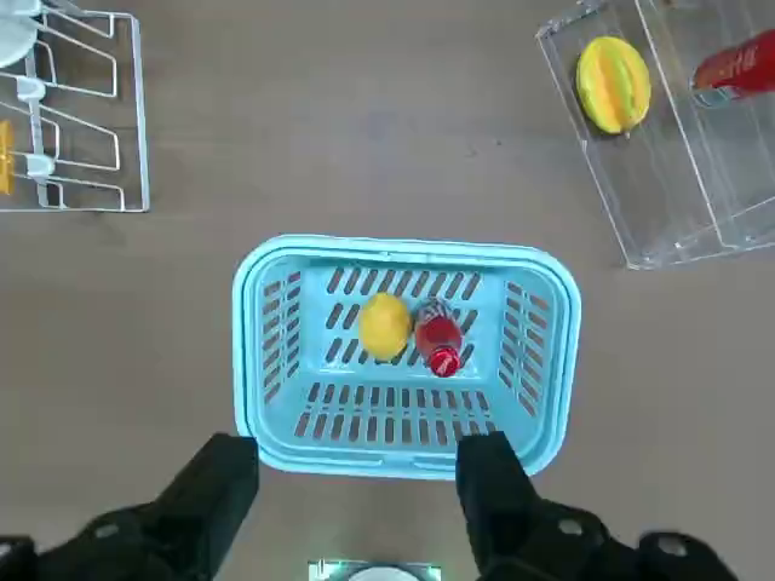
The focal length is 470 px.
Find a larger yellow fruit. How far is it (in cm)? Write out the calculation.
Position in the image: (613, 82)
Edge pixels: (613, 35), (613, 133)
Apparent size = 133 − 35 = 98 px
Actual size ≈ 10.1 cm
Depth = focal length × actual size / apparent size = 470 × 10.1 / 98 = 48.4 cm
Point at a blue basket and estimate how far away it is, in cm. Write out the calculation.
Position in the image: (400, 249)
Edge pixels: (233, 350), (575, 367)
Apparent size = √((575 − 233)² + (367 − 350)²) = 342 px
Actual size ≈ 32.1 cm
Depth = focal length × actual size / apparent size = 470 × 32.1 / 342 = 44.1 cm
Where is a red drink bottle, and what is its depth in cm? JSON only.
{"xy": [437, 338], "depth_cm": 46.3}
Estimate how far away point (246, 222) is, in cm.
59.4
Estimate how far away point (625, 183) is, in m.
0.576
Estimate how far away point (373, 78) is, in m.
0.558
